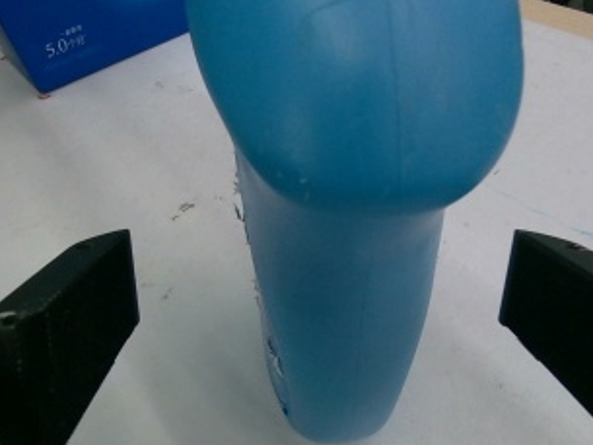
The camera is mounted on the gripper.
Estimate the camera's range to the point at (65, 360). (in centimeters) 6.8
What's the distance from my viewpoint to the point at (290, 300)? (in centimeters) 9.2
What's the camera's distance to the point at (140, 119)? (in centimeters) 30.7
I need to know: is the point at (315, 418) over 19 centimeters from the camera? Nope.
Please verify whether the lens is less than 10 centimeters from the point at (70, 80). Nope.
